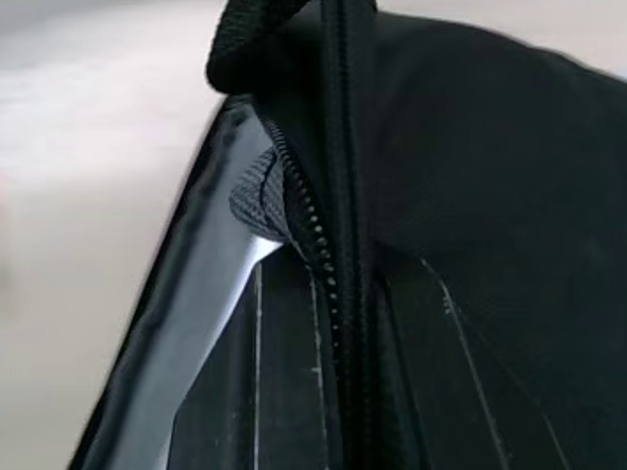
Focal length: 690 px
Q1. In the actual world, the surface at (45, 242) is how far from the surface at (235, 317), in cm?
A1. 22.4

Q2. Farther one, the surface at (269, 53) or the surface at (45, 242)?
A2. surface at (45, 242)

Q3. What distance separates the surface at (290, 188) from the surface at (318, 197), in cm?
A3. 0.6

